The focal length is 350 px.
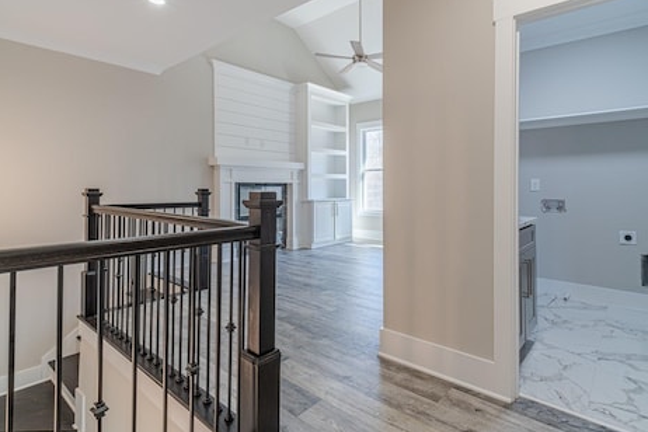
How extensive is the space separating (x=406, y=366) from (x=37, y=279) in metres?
3.74

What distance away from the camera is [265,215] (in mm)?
1491

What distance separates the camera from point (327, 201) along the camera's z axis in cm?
656

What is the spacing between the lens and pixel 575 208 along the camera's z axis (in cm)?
350

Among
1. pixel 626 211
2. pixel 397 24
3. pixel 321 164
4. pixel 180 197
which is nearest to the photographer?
pixel 397 24

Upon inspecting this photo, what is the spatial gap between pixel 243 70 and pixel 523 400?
523cm

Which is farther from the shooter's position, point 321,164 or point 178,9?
point 321,164

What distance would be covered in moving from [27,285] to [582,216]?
18.3 ft

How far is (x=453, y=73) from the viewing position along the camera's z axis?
193 cm

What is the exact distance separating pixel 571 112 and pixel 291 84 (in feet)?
14.1

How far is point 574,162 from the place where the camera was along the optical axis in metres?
3.49

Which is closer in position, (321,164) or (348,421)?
(348,421)

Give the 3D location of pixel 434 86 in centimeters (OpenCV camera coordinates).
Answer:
(66, -77, 202)

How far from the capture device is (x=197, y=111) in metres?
4.81

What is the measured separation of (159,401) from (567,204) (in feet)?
12.9

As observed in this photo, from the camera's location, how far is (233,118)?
5.32m

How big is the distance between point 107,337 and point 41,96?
2.58 m

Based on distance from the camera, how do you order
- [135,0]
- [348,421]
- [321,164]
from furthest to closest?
[321,164] > [135,0] > [348,421]

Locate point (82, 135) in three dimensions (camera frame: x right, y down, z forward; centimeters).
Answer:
(-260, -88, 383)

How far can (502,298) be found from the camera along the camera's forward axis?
182cm

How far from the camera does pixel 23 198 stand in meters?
3.50

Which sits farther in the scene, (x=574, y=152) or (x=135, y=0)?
(x=574, y=152)

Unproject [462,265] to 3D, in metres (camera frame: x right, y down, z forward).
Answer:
(0.78, 0.27, 1.98)
